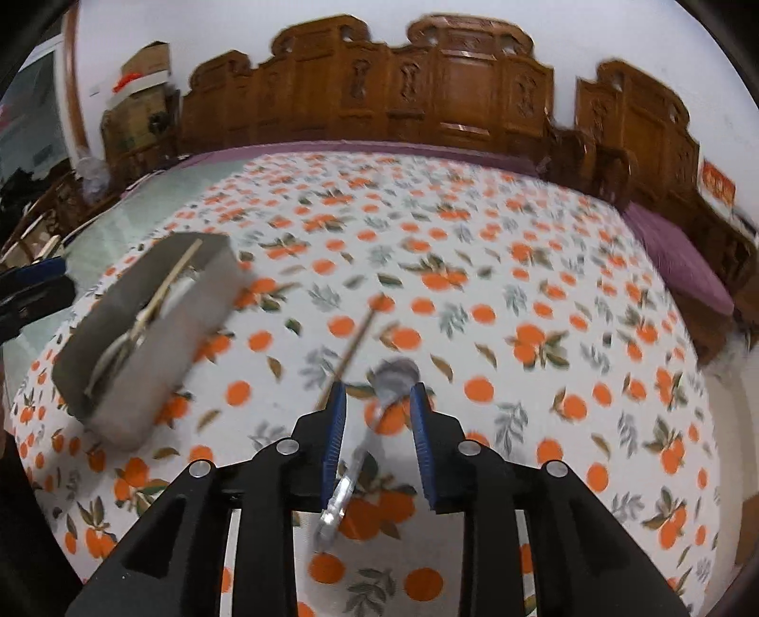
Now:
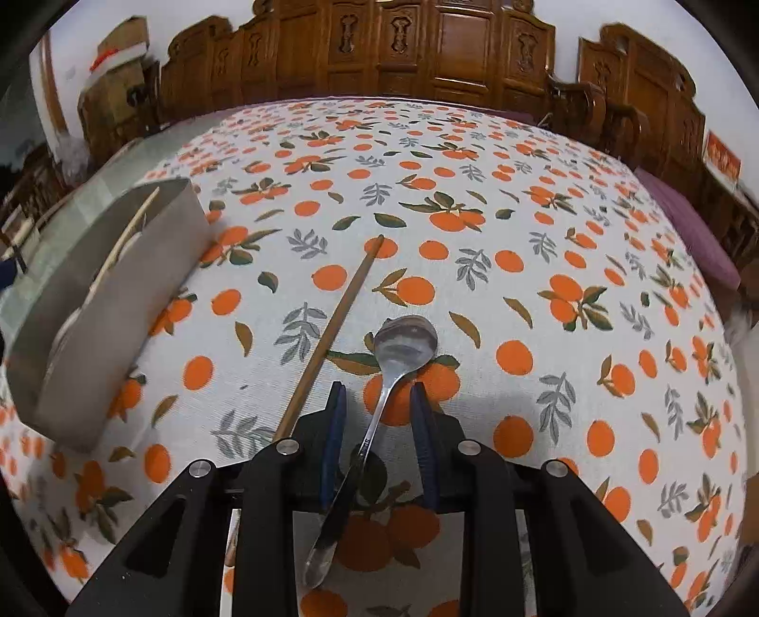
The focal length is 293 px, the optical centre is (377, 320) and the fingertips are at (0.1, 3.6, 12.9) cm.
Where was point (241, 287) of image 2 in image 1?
[271, 330]
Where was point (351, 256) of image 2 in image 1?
[358, 310]
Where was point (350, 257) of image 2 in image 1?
[357, 311]
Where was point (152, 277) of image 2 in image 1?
[198, 316]
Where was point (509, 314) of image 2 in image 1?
[478, 357]
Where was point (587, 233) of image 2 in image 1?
[559, 284]
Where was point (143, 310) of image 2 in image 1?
[190, 341]
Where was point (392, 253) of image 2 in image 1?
[389, 308]
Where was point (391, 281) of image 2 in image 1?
[388, 331]
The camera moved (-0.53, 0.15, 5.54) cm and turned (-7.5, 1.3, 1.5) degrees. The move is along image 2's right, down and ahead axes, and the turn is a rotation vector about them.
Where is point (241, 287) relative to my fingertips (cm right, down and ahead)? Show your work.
Match in image 1: (271, 330)
Lens distortion: too large to triangulate
Depth: about 17.1 cm
Right of the camera: about -8.7 cm
Down from the camera: about -2.1 cm
From the fingertips = (right, down, depth) - fingertips = (-8.7, -2.1, 17.1) - (0.1, 3.6, 12.9) = (-8.8, -5.7, 4.2) cm
Would closing now pinch that exact spot? no
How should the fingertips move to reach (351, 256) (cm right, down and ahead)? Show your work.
Match in image 1: (358, 310)
Lens distortion: small
Corrected for the turn = (358, 310) rotated by (7.5, -1.3, -1.5) degrees = (350, 272)
Disparity in y = 272 - 256 = 16 px
Pixels from centre = 272 - 320 = -48 px
Depth = (focal length * move down - pixels from centre * move ahead) / disparity = (293 * 0.15 - (-48) * 5.54) / 16 = (43.95 - (-265.92)) / 16 = 309.87 / 16 = 19.4 cm
Right of the camera = (x - centre x) * depth / focal length = (351 - 377) * 19.4 / 293 = -1.7 cm
Down from the camera = (y - centre y) * depth / focal length = (256 - 320) * 19.4 / 293 = -4.2 cm
From the fingertips = (right, down, depth) - fingertips = (-1.7, -4.2, 19.4) - (0.1, 3.6, 12.9) = (-1.8, -7.8, 6.5) cm
Would closing now pinch that exact spot? no
